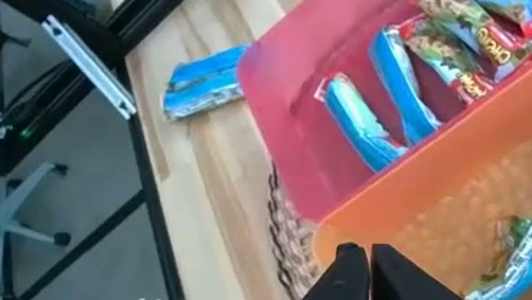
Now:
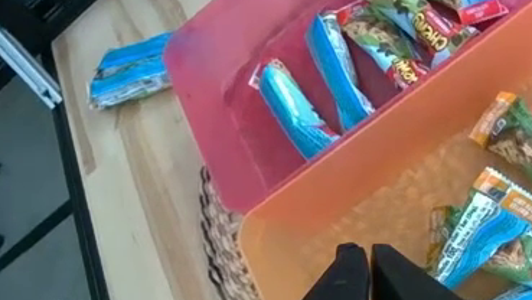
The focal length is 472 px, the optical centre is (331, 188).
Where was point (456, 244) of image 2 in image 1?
[523, 254]
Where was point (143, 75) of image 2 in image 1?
[212, 88]
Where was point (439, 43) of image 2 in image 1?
[502, 57]
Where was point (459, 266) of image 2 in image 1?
[525, 274]
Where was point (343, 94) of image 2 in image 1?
[408, 106]
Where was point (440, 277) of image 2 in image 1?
[507, 285]
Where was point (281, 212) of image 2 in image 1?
[351, 220]
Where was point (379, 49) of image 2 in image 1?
[443, 63]
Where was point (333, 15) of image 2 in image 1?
[396, 29]
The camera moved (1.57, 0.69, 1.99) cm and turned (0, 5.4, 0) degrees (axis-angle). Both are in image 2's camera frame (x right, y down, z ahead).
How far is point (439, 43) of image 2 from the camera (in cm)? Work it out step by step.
In image 1: (502, 57)
Lens distortion: small
Without the rotation = (502, 57) rotated by (0, -5.4, 0) degrees = (453, 61)
Shift in y = 61 - 43 = 18 px
Pixels from centre = 61 - 188 = -127 px
Depth = (focal length · move down - pixels from centre · move ahead) / shift = (472 · 0.69 - (-127) · 1.99) / 18 = (325.68 - (-252.73)) / 18 = 578.41 / 18 = 32.1 cm
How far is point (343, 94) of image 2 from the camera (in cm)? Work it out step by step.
In image 1: (408, 106)
Lens distortion: small
Without the rotation = (408, 106) rotated by (0, -5.4, 0) degrees = (363, 107)
Shift in x = 363 - 343 = 20 px
Pixels from centre = 363 - 331 = 32 px
Depth = (focal length · move right - pixels from centre · move ahead) / shift = (472 · 1.57 - 32 · 1.99) / 20 = (741.04 - 63.68) / 20 = 677.36 / 20 = 33.9 cm
